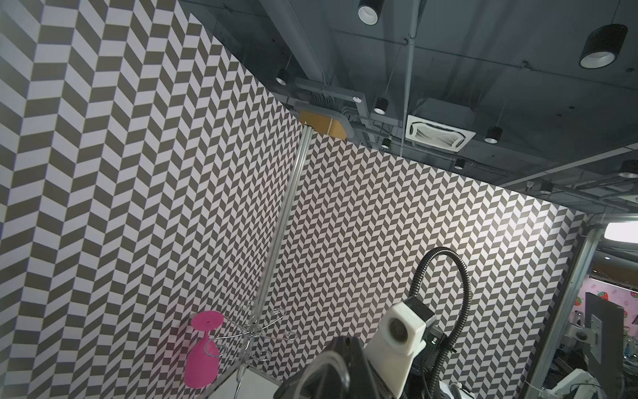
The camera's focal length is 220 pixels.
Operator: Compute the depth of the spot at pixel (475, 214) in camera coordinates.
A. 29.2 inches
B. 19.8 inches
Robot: A
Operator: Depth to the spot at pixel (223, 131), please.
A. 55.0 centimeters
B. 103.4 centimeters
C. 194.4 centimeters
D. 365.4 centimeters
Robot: A
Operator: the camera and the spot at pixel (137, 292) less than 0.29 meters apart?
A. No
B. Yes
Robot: A
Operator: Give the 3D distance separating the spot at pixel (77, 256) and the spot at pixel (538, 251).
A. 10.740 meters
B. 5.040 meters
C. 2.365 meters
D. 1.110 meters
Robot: D
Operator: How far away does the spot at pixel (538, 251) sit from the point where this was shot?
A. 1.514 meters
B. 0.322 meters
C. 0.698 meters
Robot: C
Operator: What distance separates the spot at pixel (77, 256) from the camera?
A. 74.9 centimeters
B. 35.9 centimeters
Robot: B
